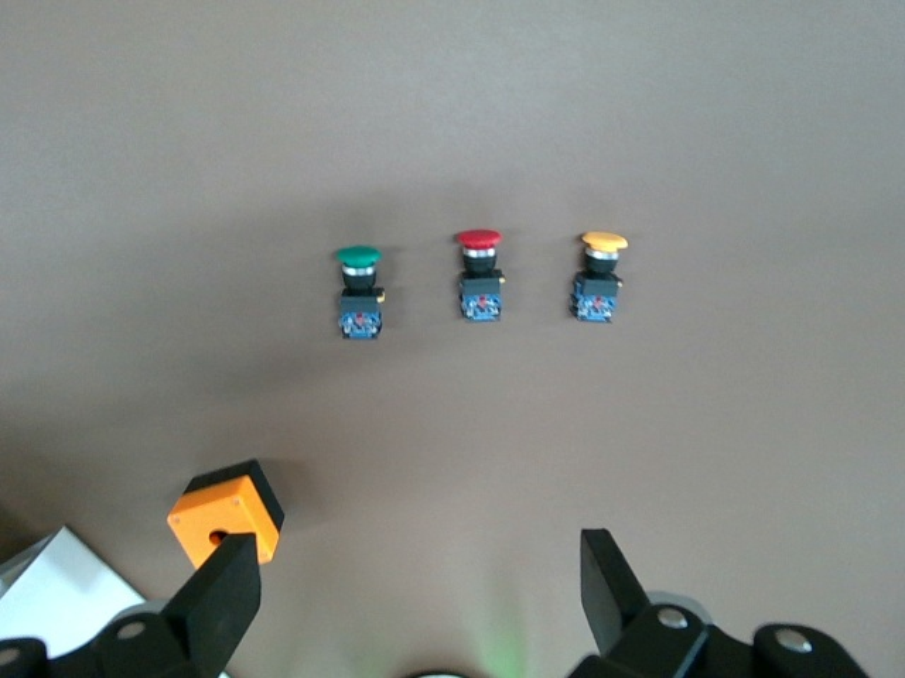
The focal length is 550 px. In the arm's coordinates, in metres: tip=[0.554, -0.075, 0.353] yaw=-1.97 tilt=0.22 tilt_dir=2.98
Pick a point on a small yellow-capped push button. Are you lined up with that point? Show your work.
Small yellow-capped push button: at (601, 240)
Going straight down, the gripper lands at: (417, 279)
Offset right in the image ≈ 0.163 m
Offset up in the image ≈ 0.036 m
Image right, in the arm's axes = (cos(yaw), sin(yaw)) = (cos(-1.97), sin(-1.97)) = (-0.389, -0.921)
Image up, in the arm's axes = (-sin(yaw), cos(yaw)) = (0.921, -0.389)
Move = offset right · image right + offset up · image up = 0.163 · (-0.389, -0.921) + 0.036 · (0.921, -0.389) = (-0.030, -0.164) m
Goal = tip + move = (0.554, -0.075) + (-0.030, -0.164) = (0.524, -0.239) m
Distance to move = √((-0.030)² + (-0.164)²) = 0.167 m
Lined up (within 0.02 m)? 0.167 ≥ 0.02, so no
